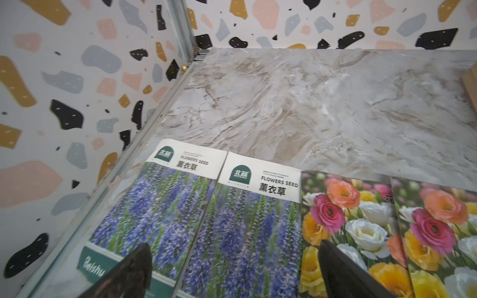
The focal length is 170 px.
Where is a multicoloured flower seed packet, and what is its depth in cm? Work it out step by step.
Location: (348, 213)
Endpoints: (302, 234), (399, 234)
Span in the image = 399 - 302 = 97 px
Actual span ≈ 8.8 cm
Depth = focal length * actual span / span in the image = 170 * 8.8 / 97 = 15.4 cm
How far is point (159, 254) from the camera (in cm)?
16.6
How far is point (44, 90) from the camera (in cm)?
21.1
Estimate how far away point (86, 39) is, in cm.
24.5
